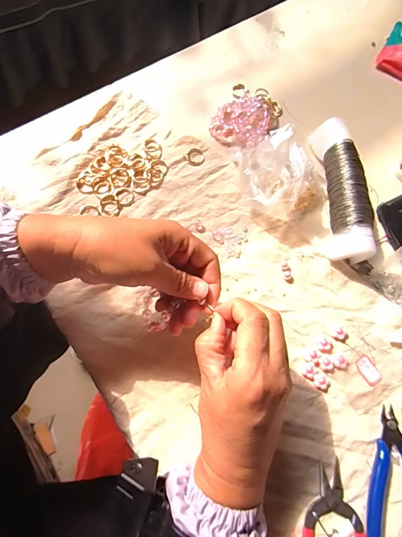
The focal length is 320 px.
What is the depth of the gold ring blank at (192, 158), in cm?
39.9
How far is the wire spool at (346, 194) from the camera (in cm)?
38.0
